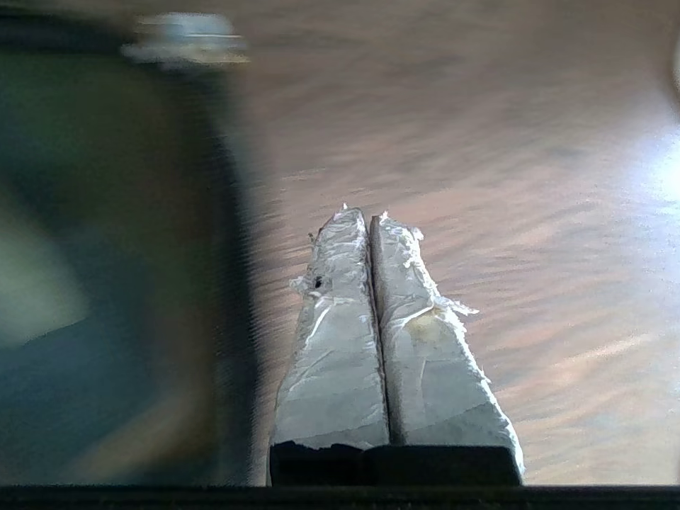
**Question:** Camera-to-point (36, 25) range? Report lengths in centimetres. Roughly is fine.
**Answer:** 23

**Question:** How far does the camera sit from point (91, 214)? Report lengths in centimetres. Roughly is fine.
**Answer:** 28

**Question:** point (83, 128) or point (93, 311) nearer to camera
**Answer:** point (83, 128)

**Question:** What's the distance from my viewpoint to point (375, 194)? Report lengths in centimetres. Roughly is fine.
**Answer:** 32

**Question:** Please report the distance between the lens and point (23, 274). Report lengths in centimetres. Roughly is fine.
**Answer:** 28

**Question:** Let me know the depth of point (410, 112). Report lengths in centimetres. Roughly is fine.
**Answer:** 30

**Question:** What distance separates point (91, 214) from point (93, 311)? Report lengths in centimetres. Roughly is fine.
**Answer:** 7

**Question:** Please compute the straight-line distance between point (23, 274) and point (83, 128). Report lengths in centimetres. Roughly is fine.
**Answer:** 10

